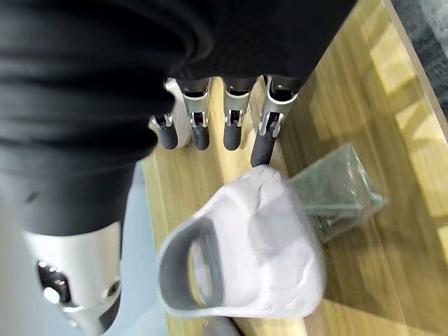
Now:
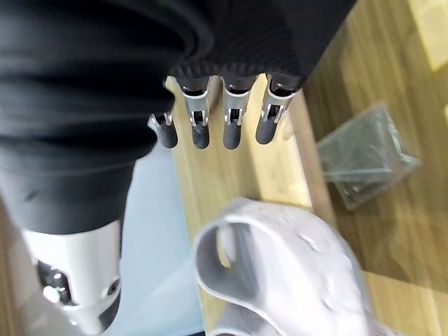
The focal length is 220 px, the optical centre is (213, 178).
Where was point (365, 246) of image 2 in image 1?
[340, 279]
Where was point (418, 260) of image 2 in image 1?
[392, 294]
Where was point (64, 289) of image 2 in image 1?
on the gripper
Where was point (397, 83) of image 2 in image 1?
[363, 128]
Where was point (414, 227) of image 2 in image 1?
[386, 263]
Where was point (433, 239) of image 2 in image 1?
[404, 275]
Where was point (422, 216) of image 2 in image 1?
[393, 252]
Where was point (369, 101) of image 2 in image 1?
[339, 142]
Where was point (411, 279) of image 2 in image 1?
[387, 313]
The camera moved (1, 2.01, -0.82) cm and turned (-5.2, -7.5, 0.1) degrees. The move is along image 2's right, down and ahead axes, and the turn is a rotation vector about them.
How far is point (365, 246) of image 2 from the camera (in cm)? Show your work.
In image 1: (340, 279)
Lens distortion: small
Without the rotation = (340, 279) rotated by (5.2, 7.5, -0.1) degrees = (376, 263)
Parallax in y = 263 - 246 = 17 px
Pixels from centre = 263 - 178 = 85 px
Depth = (focal length * move down - pixels from centre * move ahead) / parallax = (220 * 2.01 - 85 * (-0.82)) / 17 = (442.2 - (-69.7)) / 17 = 511.9 / 17 = 30.1 cm
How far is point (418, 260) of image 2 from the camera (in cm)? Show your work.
In image 1: (392, 294)
Lens distortion: small
Without the rotation = (392, 294) rotated by (5.2, 7.5, -0.1) degrees = (436, 282)
Parallax in y = 282 - 260 = 22 px
Pixels from centre = 282 - 178 = 104 px
Depth = (focal length * move down - pixels from centre * move ahead) / parallax = (220 * 2.01 - 104 * (-0.82)) / 22 = (442.2 - (-85.28)) / 22 = 527.48 / 22 = 24.0 cm
